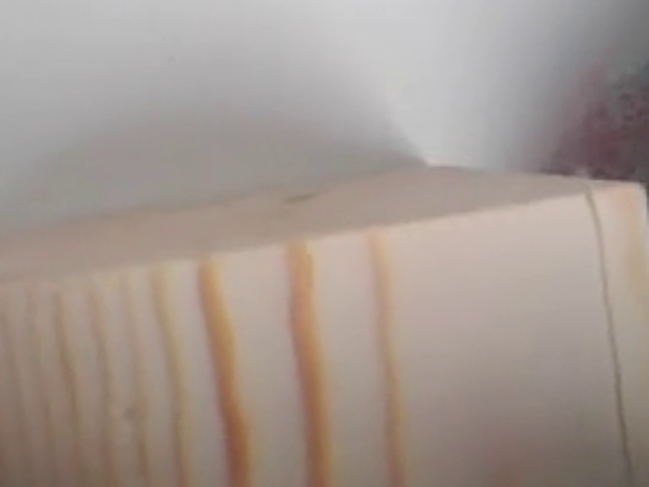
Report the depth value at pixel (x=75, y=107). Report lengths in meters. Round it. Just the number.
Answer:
0.18
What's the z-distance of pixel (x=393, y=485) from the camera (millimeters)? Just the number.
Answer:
100
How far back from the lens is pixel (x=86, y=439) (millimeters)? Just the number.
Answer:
96
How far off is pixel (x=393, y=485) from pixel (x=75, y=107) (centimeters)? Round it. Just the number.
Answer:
10
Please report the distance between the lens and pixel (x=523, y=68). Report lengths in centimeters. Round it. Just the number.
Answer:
19
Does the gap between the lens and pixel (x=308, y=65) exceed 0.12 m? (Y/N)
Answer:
Y
